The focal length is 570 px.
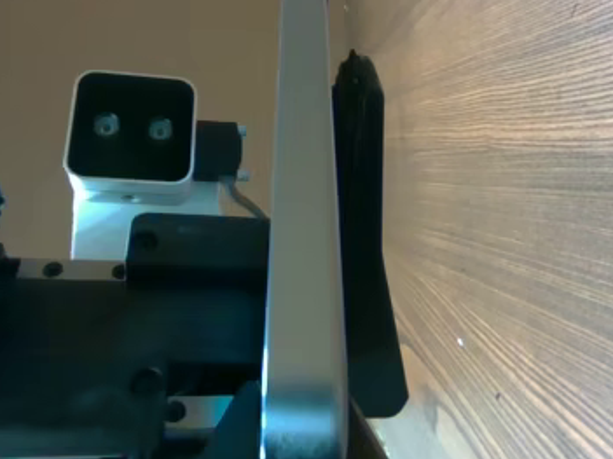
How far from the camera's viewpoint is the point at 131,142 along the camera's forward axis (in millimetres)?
195

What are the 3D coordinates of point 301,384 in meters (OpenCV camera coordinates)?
(-0.001, 0.017, 0.065)

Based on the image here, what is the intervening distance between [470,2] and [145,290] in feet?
1.002

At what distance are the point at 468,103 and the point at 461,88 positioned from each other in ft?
0.060

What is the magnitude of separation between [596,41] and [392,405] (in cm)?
19.6

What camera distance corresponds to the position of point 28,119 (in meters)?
0.780

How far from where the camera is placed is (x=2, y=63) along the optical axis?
0.763 m

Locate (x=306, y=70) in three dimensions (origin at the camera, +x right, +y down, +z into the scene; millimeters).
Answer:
(0, -28, 97)

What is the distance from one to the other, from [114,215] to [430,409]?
0.430 m

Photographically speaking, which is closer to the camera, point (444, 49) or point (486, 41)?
point (486, 41)

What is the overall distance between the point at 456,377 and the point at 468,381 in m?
0.027

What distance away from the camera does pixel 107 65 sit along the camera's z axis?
772 mm

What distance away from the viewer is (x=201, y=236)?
0.169 metres

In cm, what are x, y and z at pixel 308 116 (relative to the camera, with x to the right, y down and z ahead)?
(0.0, -1.8, 9.1)

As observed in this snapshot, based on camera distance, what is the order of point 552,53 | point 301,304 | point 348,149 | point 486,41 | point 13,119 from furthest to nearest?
point 13,119, point 486,41, point 552,53, point 348,149, point 301,304

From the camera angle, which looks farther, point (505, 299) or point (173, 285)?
point (505, 299)

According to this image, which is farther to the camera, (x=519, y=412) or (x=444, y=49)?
(x=444, y=49)

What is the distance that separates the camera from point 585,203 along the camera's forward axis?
0.261 m

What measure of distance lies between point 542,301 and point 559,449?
0.258ft

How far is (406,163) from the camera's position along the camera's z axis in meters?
0.556

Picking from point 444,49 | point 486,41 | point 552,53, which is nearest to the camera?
point 552,53

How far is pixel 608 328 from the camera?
25.5 cm

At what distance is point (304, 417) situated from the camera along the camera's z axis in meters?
0.063
